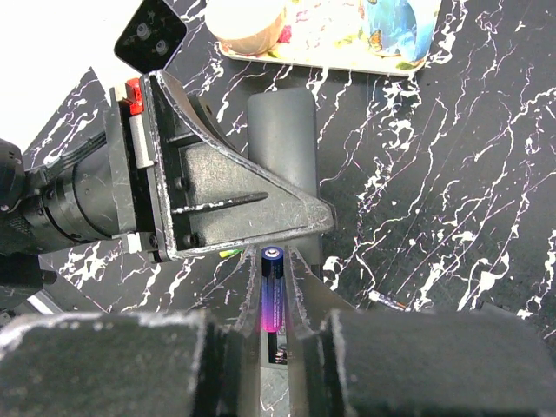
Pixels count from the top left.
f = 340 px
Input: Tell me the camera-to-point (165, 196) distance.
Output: 0.169 meters
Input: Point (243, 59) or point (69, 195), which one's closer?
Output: point (69, 195)
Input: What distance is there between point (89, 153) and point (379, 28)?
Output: 0.359 meters
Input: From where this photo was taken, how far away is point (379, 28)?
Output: 0.400 meters
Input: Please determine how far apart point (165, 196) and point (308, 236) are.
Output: 0.075 meters
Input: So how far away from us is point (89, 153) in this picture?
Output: 0.191 meters
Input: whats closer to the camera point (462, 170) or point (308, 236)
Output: point (308, 236)
